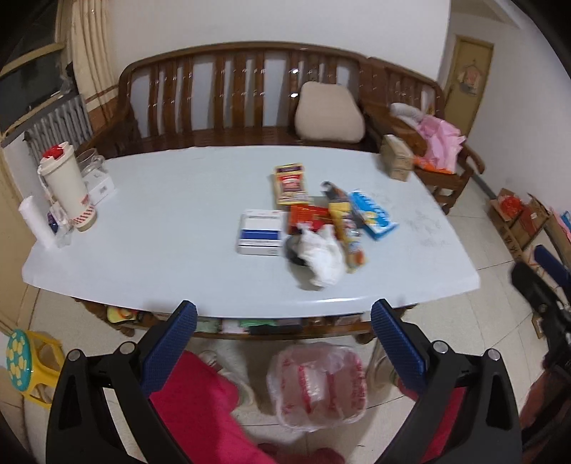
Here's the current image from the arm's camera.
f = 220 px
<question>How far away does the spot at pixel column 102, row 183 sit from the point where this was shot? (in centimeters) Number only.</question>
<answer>38.7</answer>
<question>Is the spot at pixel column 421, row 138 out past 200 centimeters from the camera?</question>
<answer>No.</answer>
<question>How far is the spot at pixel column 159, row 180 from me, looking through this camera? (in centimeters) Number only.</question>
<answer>45.4</answer>
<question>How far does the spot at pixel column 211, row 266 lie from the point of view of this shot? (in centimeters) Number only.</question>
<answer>31.6</answer>
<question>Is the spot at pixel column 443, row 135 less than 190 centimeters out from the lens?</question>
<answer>Yes.</answer>
